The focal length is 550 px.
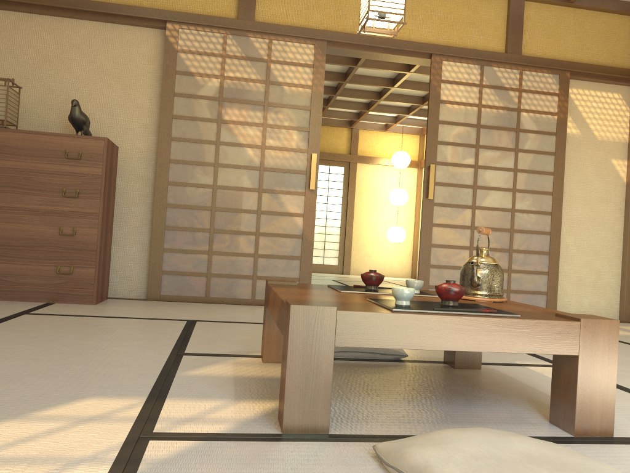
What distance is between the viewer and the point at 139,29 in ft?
14.7

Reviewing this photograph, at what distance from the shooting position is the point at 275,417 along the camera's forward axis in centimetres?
161

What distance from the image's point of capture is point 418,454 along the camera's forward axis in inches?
47.3

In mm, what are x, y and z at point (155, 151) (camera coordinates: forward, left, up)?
(4498, 1311, 703)

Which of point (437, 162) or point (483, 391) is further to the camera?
point (437, 162)

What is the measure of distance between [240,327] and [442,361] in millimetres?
1232

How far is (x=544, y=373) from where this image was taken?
2.50 metres

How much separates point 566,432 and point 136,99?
3986 mm

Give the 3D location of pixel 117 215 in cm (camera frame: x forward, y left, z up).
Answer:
(445, 161, 17)

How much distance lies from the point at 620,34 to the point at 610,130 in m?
0.92

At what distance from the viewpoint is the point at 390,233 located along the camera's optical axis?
33.7ft

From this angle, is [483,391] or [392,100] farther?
[392,100]

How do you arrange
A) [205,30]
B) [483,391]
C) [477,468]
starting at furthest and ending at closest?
[205,30], [483,391], [477,468]

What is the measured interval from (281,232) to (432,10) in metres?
2.41

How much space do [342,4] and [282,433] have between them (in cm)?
417

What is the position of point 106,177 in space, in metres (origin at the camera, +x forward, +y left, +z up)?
(3.94, 1.50, 0.42)

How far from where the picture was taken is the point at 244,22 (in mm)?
4550

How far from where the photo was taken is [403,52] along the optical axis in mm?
4762

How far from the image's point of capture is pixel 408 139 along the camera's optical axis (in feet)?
36.1

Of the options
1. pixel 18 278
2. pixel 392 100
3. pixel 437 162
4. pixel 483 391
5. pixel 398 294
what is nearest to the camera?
pixel 398 294

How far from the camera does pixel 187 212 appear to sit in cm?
444

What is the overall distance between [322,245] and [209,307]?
667cm
